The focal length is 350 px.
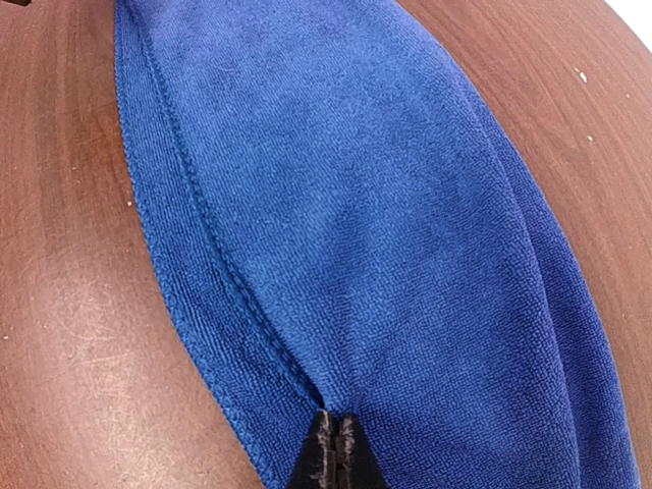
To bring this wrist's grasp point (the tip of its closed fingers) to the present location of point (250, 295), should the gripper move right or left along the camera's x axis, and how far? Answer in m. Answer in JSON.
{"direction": "left", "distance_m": 0.027}

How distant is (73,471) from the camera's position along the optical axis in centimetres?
8.2

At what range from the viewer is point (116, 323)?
0.331 ft

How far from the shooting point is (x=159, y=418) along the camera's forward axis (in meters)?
0.09

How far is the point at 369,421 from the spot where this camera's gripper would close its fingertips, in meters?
0.01

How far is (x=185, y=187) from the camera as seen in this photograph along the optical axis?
0.11m

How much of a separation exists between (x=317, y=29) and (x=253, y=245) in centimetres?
10.6

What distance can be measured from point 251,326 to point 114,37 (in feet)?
0.56

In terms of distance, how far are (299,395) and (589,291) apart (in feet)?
0.38

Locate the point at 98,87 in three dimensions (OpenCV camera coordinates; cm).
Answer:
(-11.3, -7.5, 13.0)

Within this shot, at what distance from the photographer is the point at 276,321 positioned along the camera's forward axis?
0.10 m

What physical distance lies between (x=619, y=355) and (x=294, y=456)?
14.1 cm

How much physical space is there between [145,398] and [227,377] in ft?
0.10

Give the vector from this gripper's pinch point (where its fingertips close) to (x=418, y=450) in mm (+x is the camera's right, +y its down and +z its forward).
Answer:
(27, 14, 5)

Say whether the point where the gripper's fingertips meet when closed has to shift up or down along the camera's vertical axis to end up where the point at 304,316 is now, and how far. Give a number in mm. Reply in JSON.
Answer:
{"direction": "up", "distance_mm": 31}

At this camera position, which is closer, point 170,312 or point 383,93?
point 170,312

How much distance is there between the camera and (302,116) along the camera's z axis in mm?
125

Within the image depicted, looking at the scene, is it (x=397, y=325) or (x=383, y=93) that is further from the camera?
(x=383, y=93)

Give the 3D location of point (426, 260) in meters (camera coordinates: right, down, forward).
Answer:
(0.033, 0.006, 0.116)

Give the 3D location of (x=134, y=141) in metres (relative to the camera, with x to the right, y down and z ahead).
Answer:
(-0.079, -0.041, 0.119)

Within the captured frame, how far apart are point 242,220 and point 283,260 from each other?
0.02m

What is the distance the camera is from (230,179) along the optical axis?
11.6 cm

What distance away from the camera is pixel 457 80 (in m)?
0.13

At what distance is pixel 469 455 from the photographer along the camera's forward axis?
9.7 centimetres
